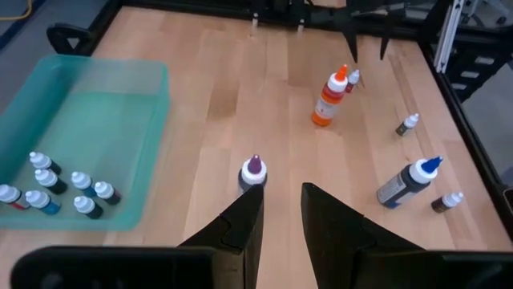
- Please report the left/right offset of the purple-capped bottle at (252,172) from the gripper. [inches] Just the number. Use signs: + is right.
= -0.7
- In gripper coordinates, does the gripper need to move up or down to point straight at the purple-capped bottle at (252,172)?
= down
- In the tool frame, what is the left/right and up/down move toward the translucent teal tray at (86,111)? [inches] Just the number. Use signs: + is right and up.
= -11.6, -1.4
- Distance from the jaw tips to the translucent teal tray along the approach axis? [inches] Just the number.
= 12.5
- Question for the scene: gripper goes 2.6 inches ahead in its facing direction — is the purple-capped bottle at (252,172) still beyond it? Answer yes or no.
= Yes
